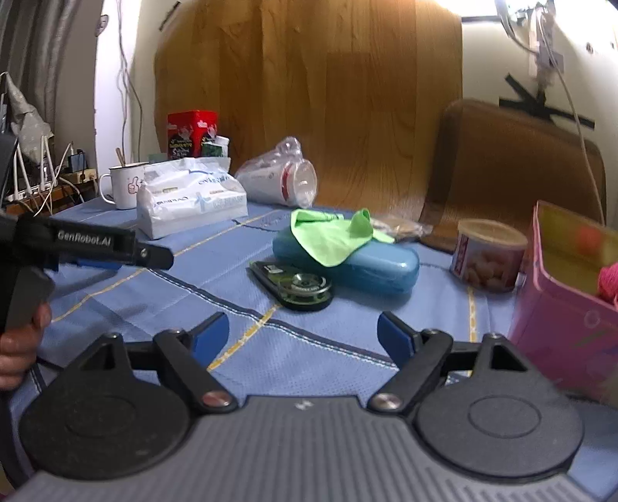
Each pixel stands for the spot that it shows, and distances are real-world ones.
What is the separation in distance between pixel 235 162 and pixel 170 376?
2.053ft

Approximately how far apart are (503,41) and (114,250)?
631 mm

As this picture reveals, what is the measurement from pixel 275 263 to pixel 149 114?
0.719m

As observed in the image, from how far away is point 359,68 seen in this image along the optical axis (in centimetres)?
45.6

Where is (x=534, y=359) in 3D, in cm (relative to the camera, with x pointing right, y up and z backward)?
(15.7, -7.6, -13.5)

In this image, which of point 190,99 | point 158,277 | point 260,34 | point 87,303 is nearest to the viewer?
point 87,303

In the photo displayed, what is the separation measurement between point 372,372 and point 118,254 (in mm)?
166

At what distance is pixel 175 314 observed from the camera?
207 millimetres

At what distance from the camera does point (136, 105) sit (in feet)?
2.295

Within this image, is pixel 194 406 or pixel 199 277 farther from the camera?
pixel 199 277

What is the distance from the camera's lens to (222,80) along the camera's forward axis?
0.570m

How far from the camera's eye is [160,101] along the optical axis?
2.103ft

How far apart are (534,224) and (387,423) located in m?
0.305

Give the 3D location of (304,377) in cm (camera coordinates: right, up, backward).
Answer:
(0.2, -7.7, -15.8)

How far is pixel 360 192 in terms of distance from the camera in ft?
1.760

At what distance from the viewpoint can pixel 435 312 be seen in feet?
0.702

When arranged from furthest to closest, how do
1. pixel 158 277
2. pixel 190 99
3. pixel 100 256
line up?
pixel 190 99 → pixel 158 277 → pixel 100 256

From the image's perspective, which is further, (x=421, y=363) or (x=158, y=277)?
(x=158, y=277)

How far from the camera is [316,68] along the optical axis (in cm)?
48.8

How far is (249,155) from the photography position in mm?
618

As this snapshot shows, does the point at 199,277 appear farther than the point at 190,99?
No

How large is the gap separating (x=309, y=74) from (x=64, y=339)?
22.55 inches

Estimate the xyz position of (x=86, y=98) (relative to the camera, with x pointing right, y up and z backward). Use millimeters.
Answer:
(-642, 444, -590)
